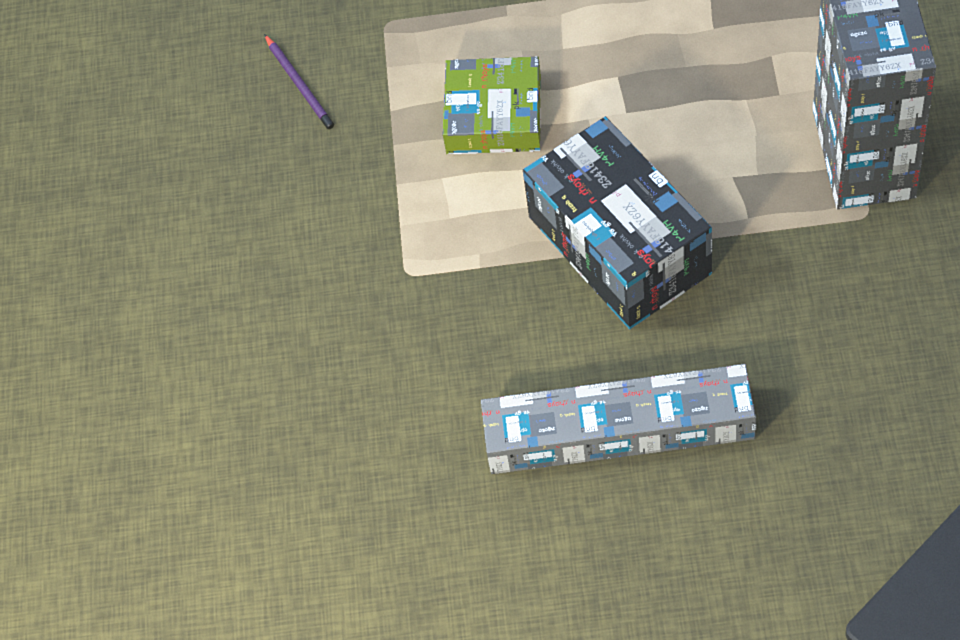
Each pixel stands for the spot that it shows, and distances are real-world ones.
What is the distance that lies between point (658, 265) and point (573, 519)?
0.640 feet

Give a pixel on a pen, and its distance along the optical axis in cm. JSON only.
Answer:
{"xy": [300, 83], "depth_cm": 170.6}

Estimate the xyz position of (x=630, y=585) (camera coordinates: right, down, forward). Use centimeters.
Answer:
(10.6, 18.6, 146.4)

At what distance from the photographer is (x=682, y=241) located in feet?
4.999

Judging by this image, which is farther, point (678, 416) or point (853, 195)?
point (853, 195)

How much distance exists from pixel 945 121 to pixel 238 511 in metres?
0.628

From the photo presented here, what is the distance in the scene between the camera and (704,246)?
154.4 centimetres

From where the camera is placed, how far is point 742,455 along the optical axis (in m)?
1.507

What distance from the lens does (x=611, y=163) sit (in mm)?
1564

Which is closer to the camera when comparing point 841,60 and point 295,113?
point 841,60

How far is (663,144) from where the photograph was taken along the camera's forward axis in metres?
1.651

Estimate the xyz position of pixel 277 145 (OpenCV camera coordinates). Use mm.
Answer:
(-164, -141, 1686)

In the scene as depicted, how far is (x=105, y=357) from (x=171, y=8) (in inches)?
13.37

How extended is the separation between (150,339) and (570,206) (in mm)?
340

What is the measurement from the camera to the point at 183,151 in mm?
1692

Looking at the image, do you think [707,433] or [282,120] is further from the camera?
[282,120]

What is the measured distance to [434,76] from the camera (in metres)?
1.706

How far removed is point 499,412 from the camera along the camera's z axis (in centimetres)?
150.3
